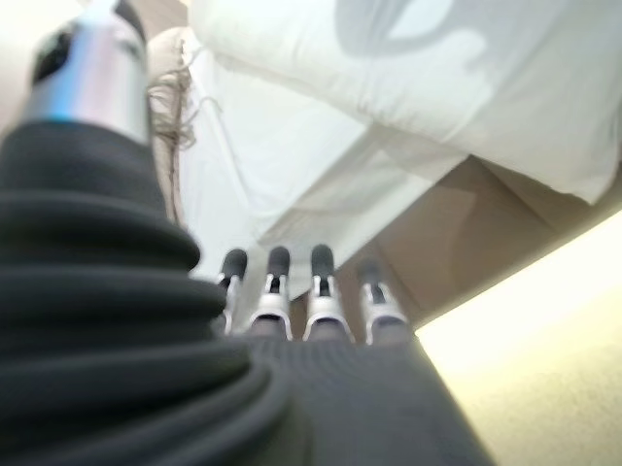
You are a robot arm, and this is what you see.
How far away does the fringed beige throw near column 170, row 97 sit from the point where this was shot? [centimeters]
Depth: 107.8 cm.
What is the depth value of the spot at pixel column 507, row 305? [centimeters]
It's 47.5 cm away.
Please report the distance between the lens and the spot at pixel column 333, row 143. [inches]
Around 17.6 in.
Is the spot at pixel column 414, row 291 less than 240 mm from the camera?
Nope
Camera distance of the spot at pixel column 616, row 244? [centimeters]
Somewhere near 41.0 cm.
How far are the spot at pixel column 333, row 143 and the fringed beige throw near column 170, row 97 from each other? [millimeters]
Best guess: 883 mm.
